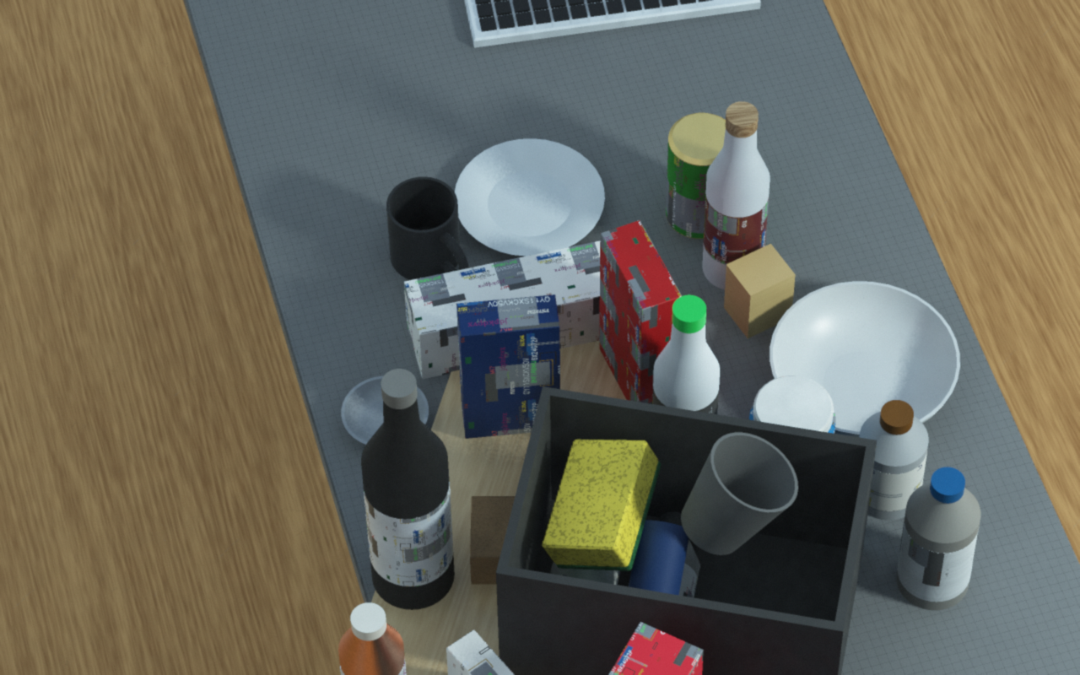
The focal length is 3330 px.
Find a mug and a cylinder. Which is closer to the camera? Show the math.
Mug: pixel (423, 229), depth ≈ 329.0 cm
Cylinder: pixel (660, 558), depth ≈ 292.0 cm
Depths: 292.0 < 329.0
Answer: cylinder
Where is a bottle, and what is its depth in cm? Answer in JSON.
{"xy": [895, 458], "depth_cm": 301.2}
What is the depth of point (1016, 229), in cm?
416.0
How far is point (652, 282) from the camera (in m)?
3.022
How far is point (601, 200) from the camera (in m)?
3.295
